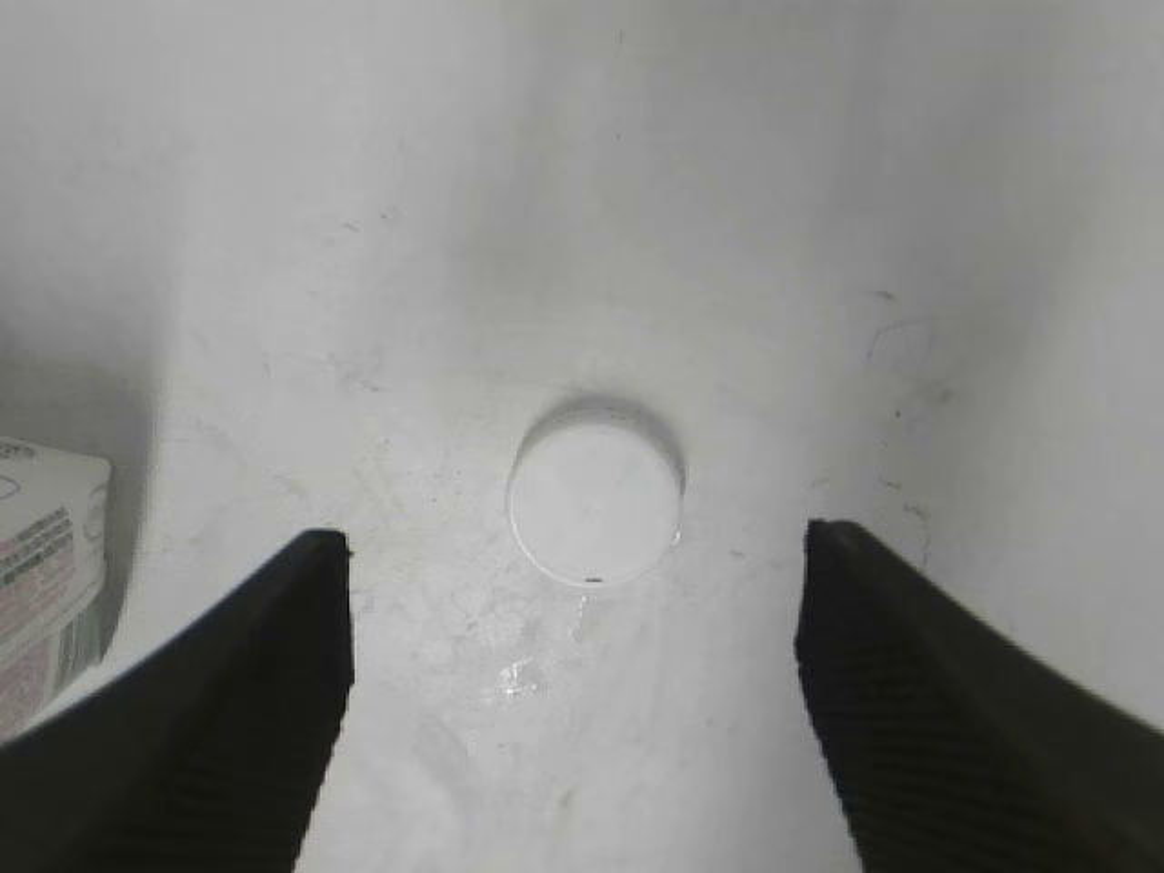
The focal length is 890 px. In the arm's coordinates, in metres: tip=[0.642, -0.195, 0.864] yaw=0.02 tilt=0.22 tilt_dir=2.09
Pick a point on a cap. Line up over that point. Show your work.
Cap: pixel (595, 502)
Where the gripper would land: (608, 435)
Gap right in the picture ≈ -0.002 m
Gap up in the picture ≈ -0.016 m
Picture right, in the arm's axes = (cos(yaw), sin(yaw)) = (cos(0.02), sin(0.02)) = (1.000, 0.020)
Picture up, in the arm's axes = (-sin(yaw), cos(yaw)) = (-0.020, 1.000)
Move = gap right × picture right + gap up × picture up = -0.002 × (1.000, 0.020) + (-0.016) × (-0.020, 1.000) = (-0.002, -0.016) m
Goal = tip + move = (0.642, -0.195) + (-0.002, -0.016) = (0.640, -0.211) m
Length of the move = √((-0.002)² + (-0.016)²) = 0.016 m
Lined up before the move (within 0.02 m)? 0.016 < 0.02, so yes
